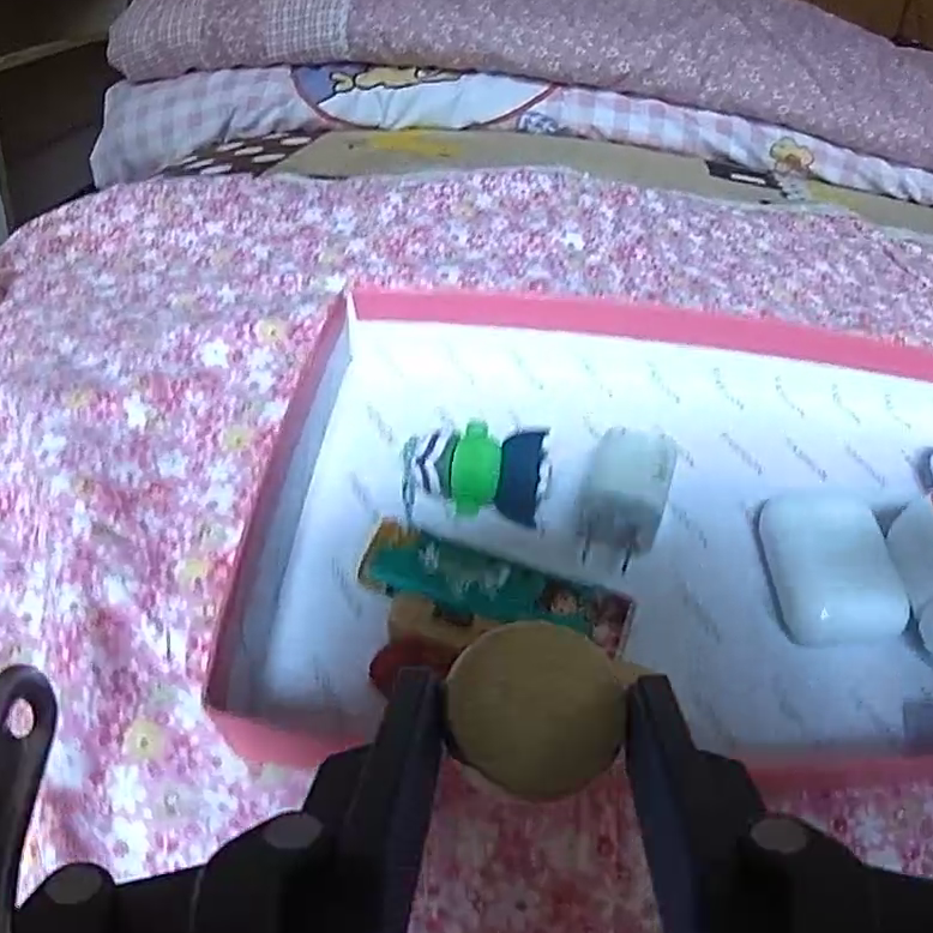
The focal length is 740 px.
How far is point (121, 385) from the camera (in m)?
0.26
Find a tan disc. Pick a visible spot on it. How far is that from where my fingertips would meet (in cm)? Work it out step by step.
Where the fingertips would meet: at (524, 696), depth ≈ 13.1 cm
Tan disc: at (533, 693), depth ≈ 11.5 cm
Ahead = object depth - fingertip depth = 11.5 - 13.1 = -1.6 cm
Right of the fingertips ≈ 0.1 cm
Down from the fingertips ≈ -0.5 cm
Total distance = √(ahead² + right² + down²) = √((-1.6)² + 0.1² + (-0.5)²) = 1.7 cm
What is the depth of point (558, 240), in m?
0.41
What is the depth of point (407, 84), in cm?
66.1
